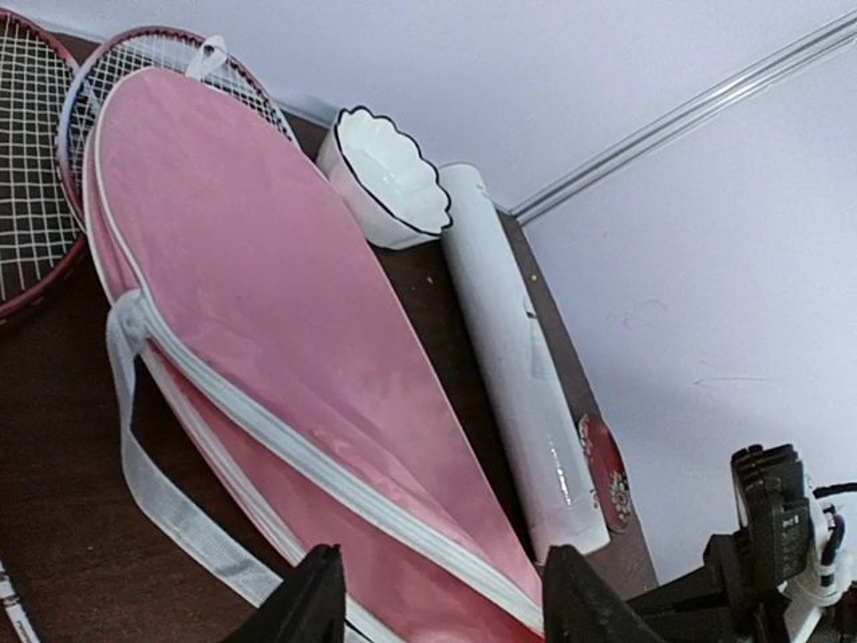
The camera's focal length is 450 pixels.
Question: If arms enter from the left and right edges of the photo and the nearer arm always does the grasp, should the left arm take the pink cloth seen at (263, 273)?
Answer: yes

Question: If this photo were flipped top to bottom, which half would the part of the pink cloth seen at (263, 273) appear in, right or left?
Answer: left

